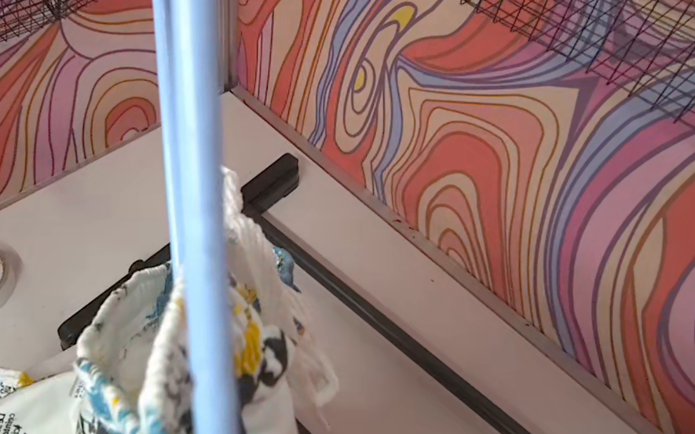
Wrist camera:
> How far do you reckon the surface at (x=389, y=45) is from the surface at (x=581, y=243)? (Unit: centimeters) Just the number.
30.0
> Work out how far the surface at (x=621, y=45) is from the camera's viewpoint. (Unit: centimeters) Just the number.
51.7
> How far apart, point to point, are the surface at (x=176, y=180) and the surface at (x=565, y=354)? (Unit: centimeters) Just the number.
69.0
